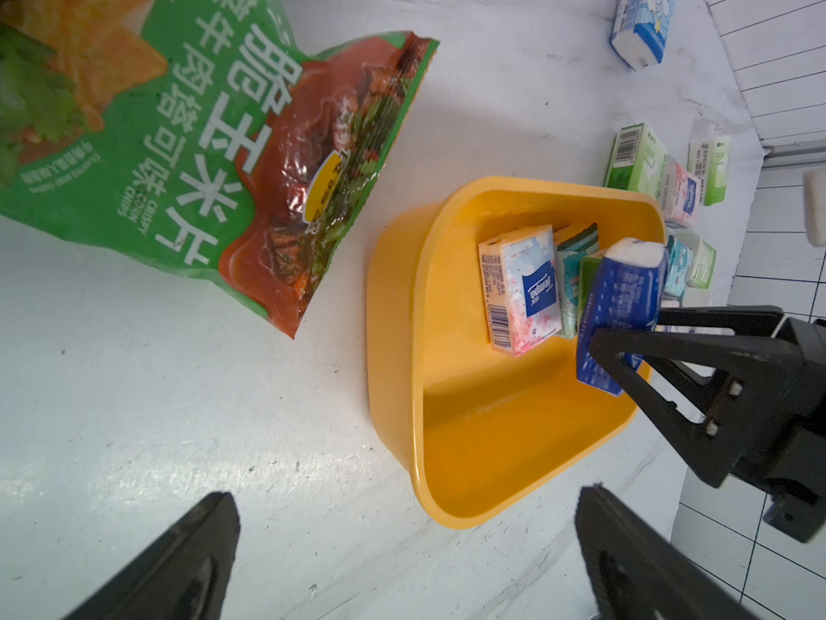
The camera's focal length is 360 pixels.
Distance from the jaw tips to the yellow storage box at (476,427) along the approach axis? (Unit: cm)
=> about 13.1 cm
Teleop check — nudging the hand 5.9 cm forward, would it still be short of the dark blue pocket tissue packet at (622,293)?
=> yes
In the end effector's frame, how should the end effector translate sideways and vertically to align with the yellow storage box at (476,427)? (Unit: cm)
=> right by 5.7 cm, down by 10.5 cm
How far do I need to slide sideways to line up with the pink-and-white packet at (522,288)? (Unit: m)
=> right by 0.081 m
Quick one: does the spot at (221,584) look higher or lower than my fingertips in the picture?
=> lower
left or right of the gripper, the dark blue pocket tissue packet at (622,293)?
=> right
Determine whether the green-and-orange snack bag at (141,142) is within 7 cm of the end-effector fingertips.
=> no
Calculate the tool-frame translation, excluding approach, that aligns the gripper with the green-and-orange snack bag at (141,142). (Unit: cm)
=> left by 7.5 cm, up by 7.9 cm
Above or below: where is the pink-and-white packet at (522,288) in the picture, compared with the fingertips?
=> above
